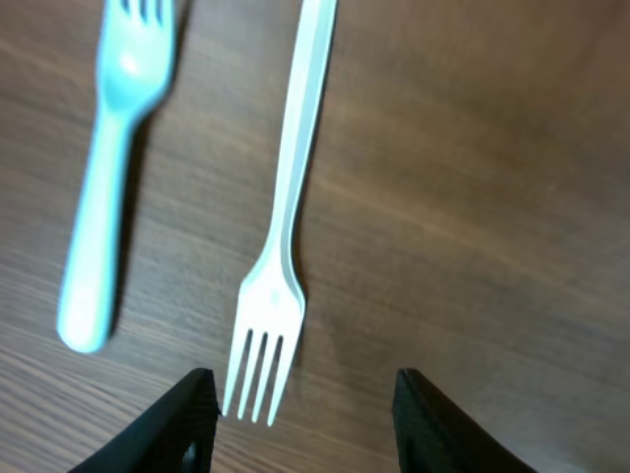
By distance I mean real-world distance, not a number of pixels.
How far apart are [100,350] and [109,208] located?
6.8 centimetres

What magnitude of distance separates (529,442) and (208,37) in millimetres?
200

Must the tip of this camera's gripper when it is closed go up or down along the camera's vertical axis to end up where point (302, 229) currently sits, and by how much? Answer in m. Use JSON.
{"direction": "up", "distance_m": 0.037}

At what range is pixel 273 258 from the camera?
162 mm

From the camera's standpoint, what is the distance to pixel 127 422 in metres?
0.196

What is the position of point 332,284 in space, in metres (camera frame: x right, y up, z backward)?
(0.007, -0.019, -0.165)

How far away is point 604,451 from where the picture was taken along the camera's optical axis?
17.3 cm

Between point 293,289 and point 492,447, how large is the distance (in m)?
0.110

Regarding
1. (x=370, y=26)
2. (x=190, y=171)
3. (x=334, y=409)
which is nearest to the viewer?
(x=370, y=26)

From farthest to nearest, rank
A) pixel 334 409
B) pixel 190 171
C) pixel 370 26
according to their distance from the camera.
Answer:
pixel 334 409 > pixel 190 171 > pixel 370 26

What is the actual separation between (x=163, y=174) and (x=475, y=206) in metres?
0.115

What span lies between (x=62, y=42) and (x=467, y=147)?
0.485 ft

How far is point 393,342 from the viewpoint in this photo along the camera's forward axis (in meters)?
0.169

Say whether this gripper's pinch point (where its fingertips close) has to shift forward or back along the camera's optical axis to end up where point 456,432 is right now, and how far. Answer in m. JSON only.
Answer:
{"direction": "back", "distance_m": 0.031}

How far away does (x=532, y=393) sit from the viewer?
16.9 centimetres

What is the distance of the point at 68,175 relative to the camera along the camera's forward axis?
0.164 meters

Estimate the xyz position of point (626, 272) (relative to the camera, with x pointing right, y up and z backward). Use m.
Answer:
(0.111, -0.013, -0.151)

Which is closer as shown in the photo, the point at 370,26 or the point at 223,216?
the point at 370,26

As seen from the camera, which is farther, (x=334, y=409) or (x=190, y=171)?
(x=334, y=409)

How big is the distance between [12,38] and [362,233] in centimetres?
14.6

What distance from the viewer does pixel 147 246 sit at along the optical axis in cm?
16.9

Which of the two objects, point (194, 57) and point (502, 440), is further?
point (502, 440)

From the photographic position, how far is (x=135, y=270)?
173 mm

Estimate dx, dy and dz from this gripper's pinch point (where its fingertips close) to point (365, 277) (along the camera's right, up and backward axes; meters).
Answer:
(0.021, 0.018, -0.068)

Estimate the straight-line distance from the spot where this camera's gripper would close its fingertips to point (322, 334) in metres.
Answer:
0.077

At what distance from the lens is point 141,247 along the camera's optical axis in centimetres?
17.0

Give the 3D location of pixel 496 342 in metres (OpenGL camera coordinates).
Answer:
(0.070, -0.041, -0.164)
